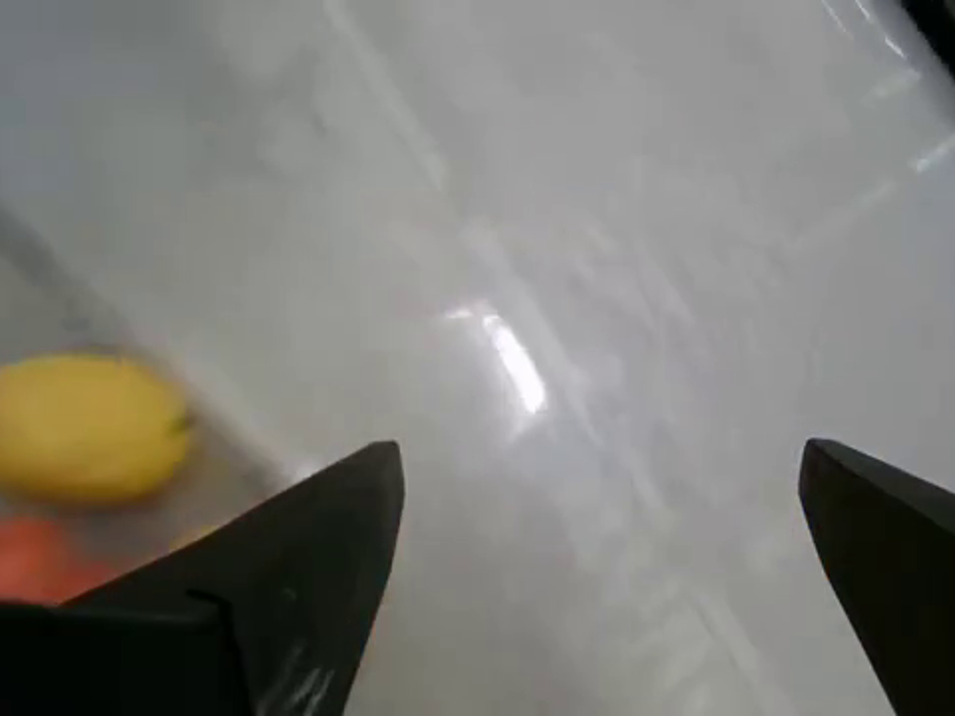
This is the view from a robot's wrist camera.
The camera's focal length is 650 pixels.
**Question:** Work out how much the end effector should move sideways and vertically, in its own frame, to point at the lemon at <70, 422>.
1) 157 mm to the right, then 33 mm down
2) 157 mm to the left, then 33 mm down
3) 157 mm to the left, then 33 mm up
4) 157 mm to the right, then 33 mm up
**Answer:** 2) 157 mm to the left, then 33 mm down

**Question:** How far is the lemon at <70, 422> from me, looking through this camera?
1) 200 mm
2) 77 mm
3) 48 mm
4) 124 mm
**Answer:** 1) 200 mm

